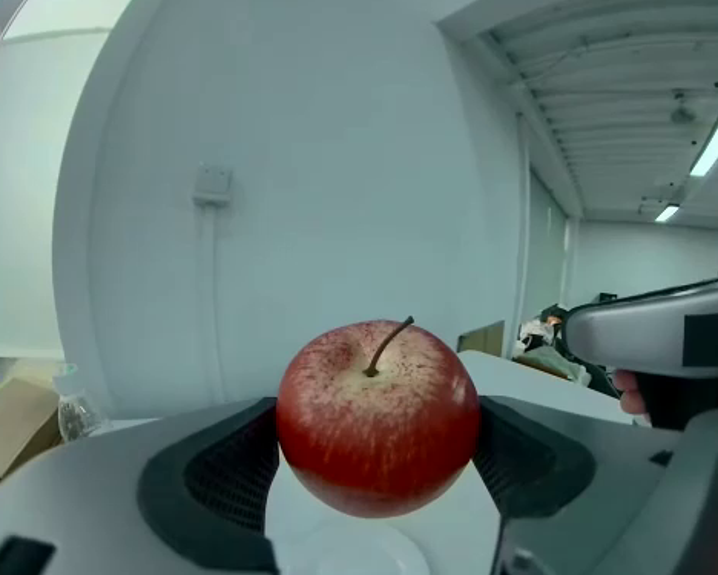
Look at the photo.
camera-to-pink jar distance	no pink jar visible
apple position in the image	x=375, y=420
